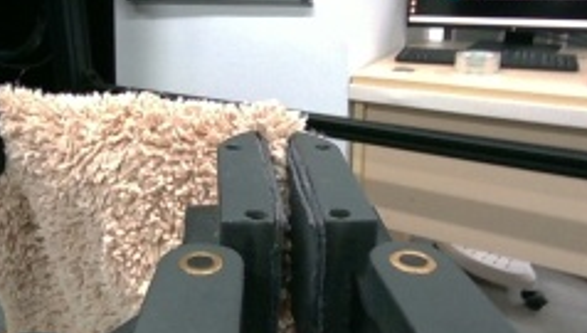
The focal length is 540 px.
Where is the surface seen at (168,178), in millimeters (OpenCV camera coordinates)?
(-33, 3, 138)

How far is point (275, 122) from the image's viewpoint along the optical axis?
12.8 cm

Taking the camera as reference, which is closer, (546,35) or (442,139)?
(442,139)

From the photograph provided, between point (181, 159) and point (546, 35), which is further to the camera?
point (546, 35)

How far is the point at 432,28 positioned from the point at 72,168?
5.737 ft

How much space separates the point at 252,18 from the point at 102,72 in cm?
46.5

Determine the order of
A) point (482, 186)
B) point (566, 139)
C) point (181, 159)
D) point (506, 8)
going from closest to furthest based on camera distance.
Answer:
point (181, 159), point (566, 139), point (482, 186), point (506, 8)

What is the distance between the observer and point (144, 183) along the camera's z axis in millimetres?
139

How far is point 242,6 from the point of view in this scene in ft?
4.67

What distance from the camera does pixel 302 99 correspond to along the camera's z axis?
1433 millimetres

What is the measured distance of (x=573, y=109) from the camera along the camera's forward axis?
1.13 meters

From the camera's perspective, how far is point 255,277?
0.261 feet

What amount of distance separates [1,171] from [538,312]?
1757mm

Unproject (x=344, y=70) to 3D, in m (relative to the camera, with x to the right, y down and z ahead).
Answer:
(0.122, -0.241, 1.354)

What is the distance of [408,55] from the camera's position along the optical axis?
4.925 ft

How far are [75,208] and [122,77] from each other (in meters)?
1.67

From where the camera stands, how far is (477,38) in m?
1.74

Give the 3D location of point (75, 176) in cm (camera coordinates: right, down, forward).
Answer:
(-6.0, 0.3, 14.2)

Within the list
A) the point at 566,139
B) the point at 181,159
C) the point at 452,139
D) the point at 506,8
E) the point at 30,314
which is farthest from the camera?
the point at 506,8

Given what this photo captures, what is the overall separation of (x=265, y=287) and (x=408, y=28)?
1.72 meters

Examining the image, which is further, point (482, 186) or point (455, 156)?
point (482, 186)

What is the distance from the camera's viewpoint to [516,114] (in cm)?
118.3

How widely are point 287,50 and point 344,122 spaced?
1.365 feet
